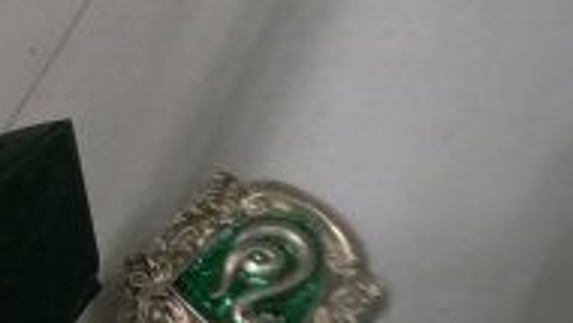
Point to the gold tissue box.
The camera can't see the gold tissue box from here.

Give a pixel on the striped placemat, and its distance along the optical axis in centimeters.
This photo doesn't show any striped placemat.

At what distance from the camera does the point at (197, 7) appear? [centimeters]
12.2 cm, roughly.

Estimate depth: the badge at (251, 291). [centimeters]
Roughly 9.8 cm.

